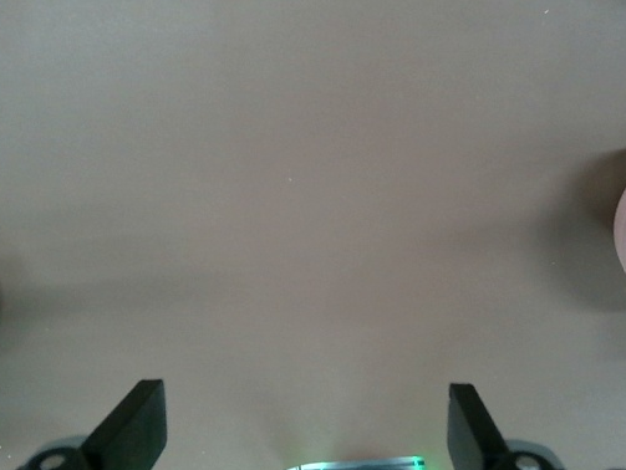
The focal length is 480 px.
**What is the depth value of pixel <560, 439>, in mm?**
631 mm

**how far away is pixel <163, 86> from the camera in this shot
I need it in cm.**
51.2 cm

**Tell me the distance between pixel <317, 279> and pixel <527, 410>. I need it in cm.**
33.0 cm

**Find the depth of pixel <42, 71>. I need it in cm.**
51.7 cm

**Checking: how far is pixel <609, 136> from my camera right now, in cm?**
48.8 cm

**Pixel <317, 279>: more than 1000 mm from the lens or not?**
no

